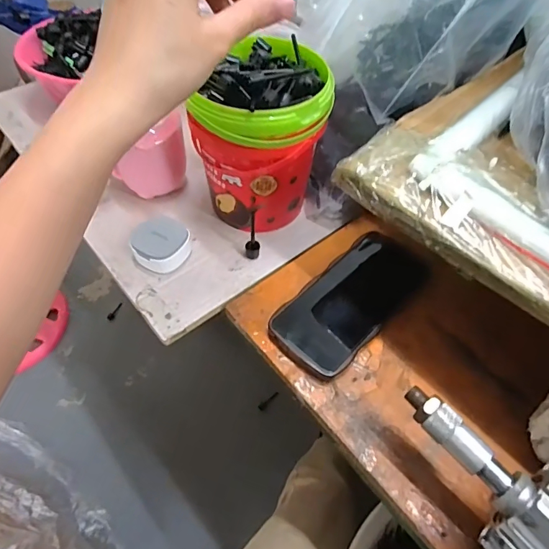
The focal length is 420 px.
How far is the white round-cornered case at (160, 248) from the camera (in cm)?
43.1
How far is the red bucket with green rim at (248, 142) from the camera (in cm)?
43.2
